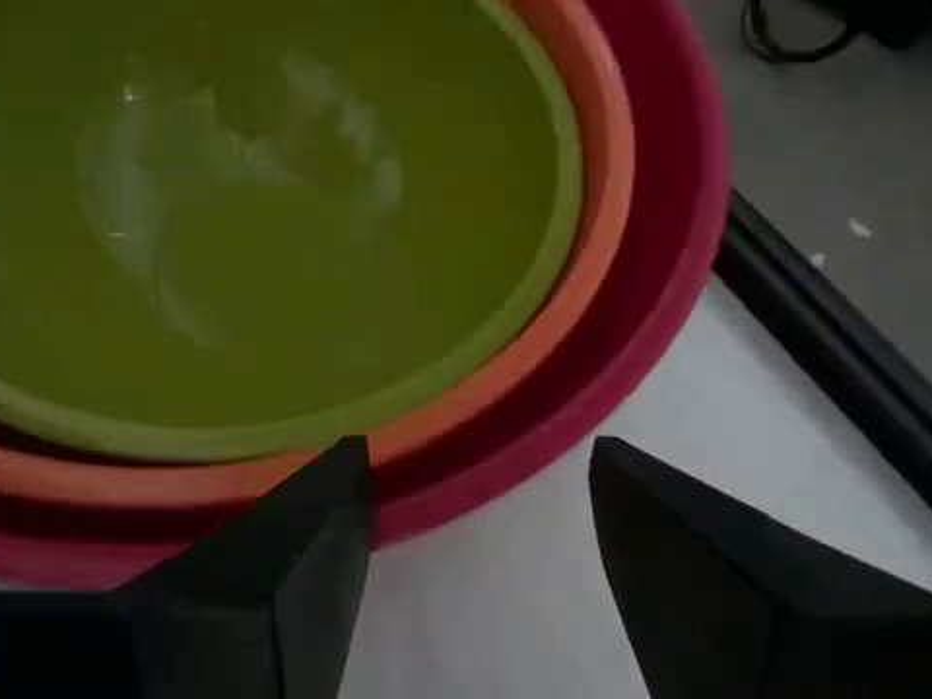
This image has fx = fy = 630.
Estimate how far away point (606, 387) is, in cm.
12.8
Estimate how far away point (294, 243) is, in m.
0.196
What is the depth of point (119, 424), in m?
0.132
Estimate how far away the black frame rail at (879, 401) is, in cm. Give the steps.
True size ≈ 3.2 cm
Opposite edges: (856, 424), (915, 368)
Size in the image = √((915 − 856)² + (424 − 368)²) = 81 px
Distance = focal length × true size / size in the image = 630 × 3.2 / 81 = 24.9 cm
